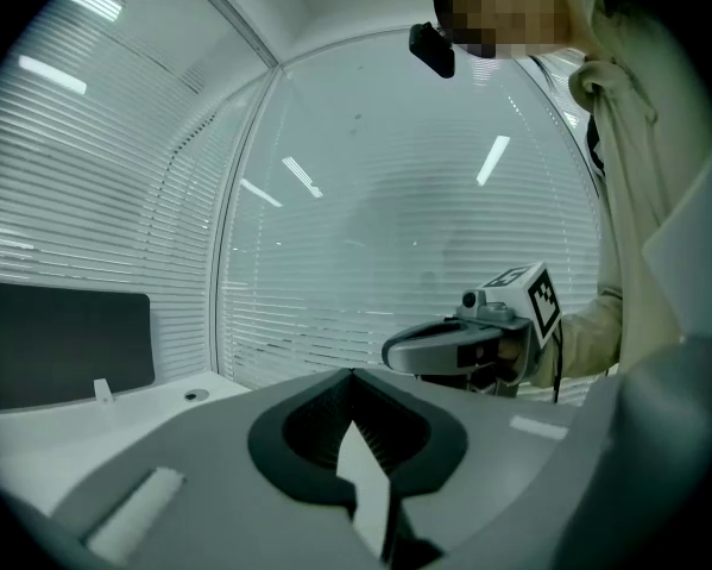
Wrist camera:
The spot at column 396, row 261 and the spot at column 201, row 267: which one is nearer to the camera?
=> the spot at column 396, row 261
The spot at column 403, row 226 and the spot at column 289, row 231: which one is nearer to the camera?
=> the spot at column 403, row 226
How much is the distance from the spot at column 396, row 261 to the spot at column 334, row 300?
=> 163 mm
